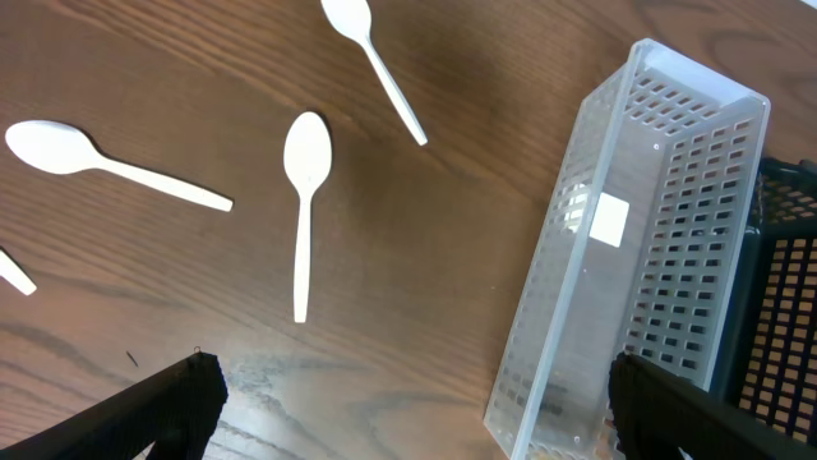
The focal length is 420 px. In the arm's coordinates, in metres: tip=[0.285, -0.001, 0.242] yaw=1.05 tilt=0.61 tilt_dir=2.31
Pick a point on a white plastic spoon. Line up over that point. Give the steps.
White plastic spoon: at (13, 272)
Spot straight below the gripper: (345, 307)
Error right in the picture ≈ -0.239 m
Error up in the picture ≈ 0.024 m
Picture right, in the arm's axes = (cos(yaw), sin(yaw)) = (cos(1.05), sin(1.05)) = (0.498, 0.867)
Picture up, in the arm's axes = (-sin(yaw), cos(yaw)) = (-0.867, 0.498)
Move = error right × picture right + error up × picture up = -0.239 × (0.498, 0.867) + 0.024 × (-0.867, 0.498) = (-0.140, -0.195) m
Goal = tip + move = (0.285, -0.001) + (-0.140, -0.195) = (0.145, -0.196) m
Distance to move = √((-0.140)² + (-0.195)²) = 0.240 m
Already lined up (within 0.02 m)? 0.240 ≥ 0.02, so no
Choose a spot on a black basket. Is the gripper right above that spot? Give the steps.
Black basket: at (764, 381)
Spot straight below the gripper: (345, 307)
Error right in the picture ≈ 0.368 m
Error up in the picture ≈ -0.065 m
Picture right, in the arm's axes = (cos(yaw), sin(yaw)) = (cos(1.05), sin(1.05)) = (0.498, 0.867)
Picture up, in the arm's axes = (-sin(yaw), cos(yaw)) = (-0.867, 0.498)
Move = error right × picture right + error up × picture up = 0.368 × (0.498, 0.867) + (-0.065) × (-0.867, 0.498) = (0.240, 0.287) m
Goal = tip + move = (0.285, -0.001) + (0.240, 0.287) = (0.525, 0.286) m
Distance to move = √(0.240² + 0.287²) = 0.374 m
Lined up (within 0.02 m)? 0.374 ≥ 0.02, so no
